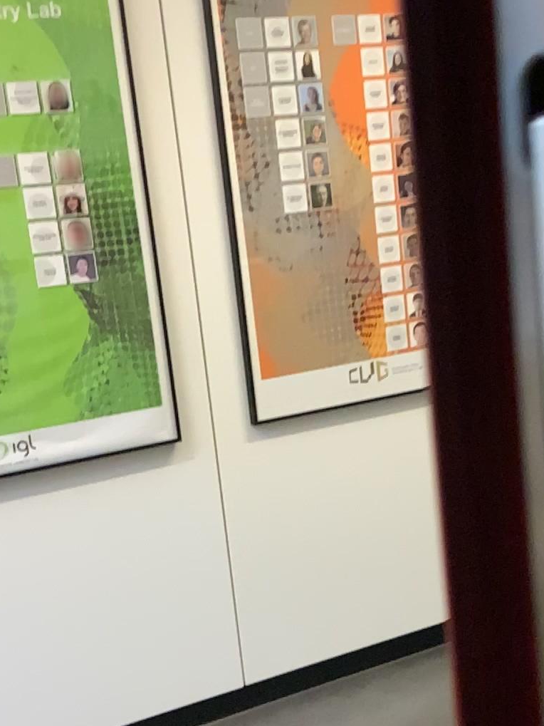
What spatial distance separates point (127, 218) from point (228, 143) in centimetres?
36

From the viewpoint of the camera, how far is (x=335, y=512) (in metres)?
3.41

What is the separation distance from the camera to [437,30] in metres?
0.26

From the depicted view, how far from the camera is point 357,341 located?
11.1ft

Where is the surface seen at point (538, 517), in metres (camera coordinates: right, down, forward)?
(0.07, 0.04, 0.29)

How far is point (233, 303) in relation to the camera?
10.4 ft

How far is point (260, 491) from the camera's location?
10.7ft

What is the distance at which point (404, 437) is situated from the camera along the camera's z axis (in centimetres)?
349

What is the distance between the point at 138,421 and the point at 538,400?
2805 mm

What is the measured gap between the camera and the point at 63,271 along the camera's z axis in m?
2.92

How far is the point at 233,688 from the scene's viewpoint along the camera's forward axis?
3281 millimetres

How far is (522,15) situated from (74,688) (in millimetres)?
2999

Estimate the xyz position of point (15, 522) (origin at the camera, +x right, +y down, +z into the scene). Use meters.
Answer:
(-0.66, 0.41, 2.94)

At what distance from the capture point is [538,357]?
0.27 metres

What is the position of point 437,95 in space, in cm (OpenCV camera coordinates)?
(4, -6, 28)
